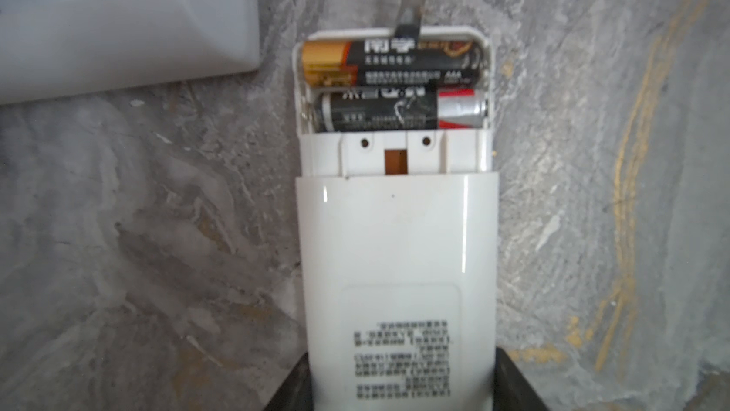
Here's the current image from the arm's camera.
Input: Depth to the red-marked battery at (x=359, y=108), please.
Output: 2.9 inches
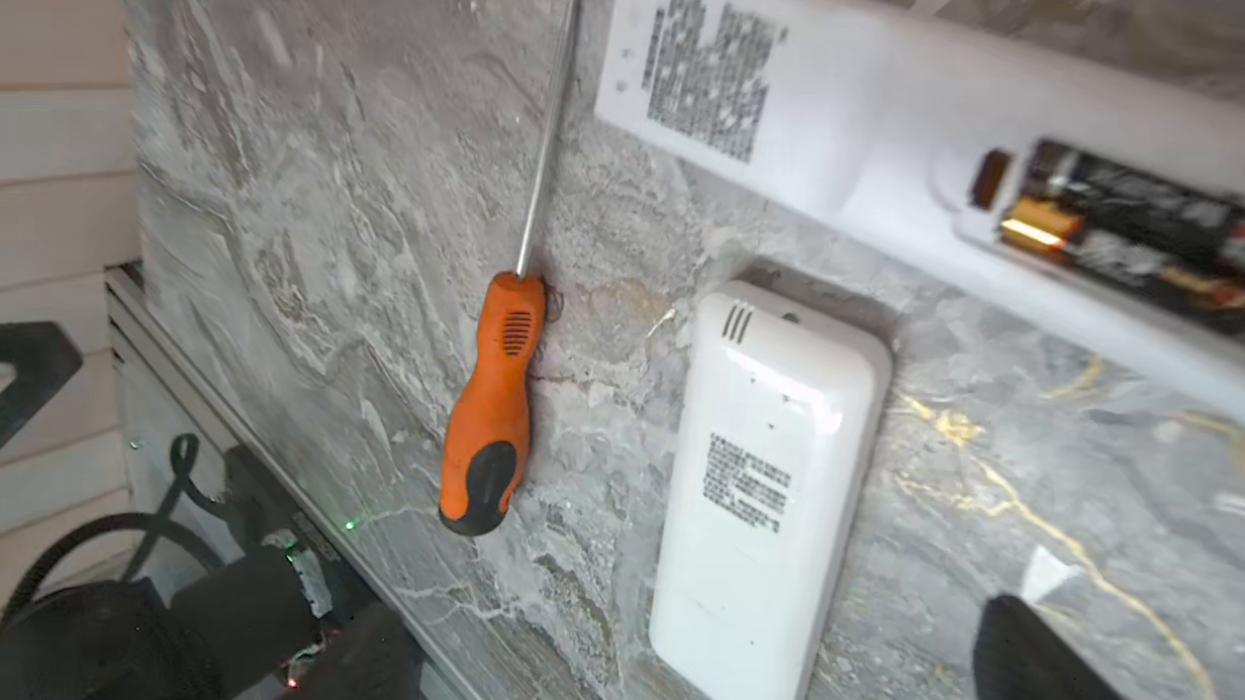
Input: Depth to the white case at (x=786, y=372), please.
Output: 6.9 inches
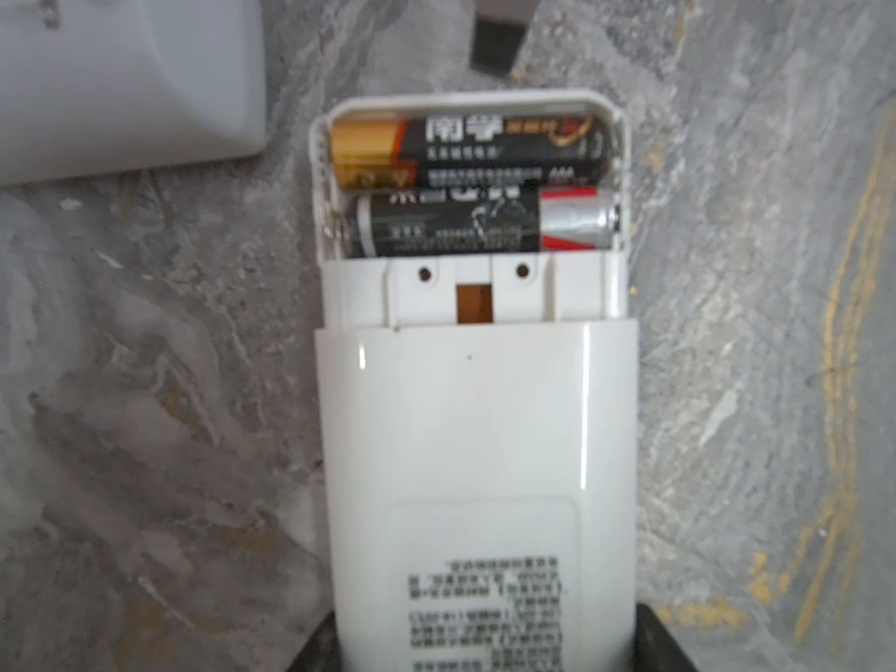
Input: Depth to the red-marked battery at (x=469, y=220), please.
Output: 2.9 inches
